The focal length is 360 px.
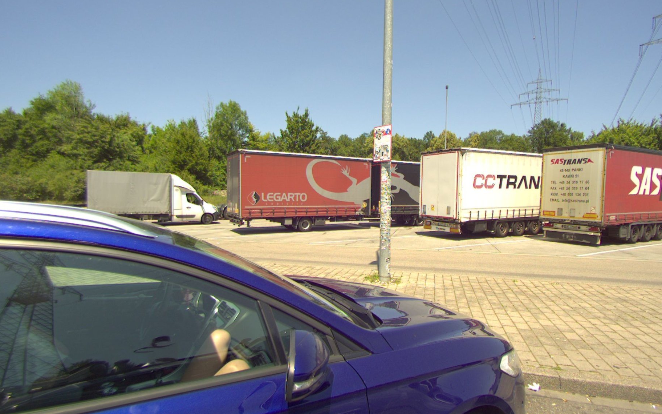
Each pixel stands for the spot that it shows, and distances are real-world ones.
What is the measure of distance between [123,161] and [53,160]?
6.12 meters

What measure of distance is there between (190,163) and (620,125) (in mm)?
45001

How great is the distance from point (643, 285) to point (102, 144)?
4241cm

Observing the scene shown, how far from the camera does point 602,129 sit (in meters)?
38.4

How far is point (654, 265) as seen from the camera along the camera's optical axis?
31.3 ft

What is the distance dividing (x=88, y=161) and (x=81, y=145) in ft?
9.18

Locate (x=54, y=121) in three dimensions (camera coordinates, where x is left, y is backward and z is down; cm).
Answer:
(3163, -4174, -932)

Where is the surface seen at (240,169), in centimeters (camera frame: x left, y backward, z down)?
(435, -1743, -174)

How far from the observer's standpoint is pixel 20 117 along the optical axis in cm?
4079

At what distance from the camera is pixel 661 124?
116 ft

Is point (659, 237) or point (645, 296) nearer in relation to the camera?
point (645, 296)

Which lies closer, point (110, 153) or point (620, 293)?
point (620, 293)

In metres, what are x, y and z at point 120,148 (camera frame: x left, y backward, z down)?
(23.26, -39.99, -6.24)

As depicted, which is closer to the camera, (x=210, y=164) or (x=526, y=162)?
(x=526, y=162)

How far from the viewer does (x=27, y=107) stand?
5165 cm

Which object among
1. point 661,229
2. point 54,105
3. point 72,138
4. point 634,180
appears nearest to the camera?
point 634,180

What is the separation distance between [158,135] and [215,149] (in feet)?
25.6

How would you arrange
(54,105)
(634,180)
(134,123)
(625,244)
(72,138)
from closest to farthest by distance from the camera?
(625,244) < (634,180) < (72,138) < (54,105) < (134,123)

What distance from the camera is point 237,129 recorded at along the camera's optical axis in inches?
1635

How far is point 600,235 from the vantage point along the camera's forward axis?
17267 mm

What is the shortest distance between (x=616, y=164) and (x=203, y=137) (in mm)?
41224

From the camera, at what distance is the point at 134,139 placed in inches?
1764

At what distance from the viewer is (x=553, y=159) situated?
15610 millimetres
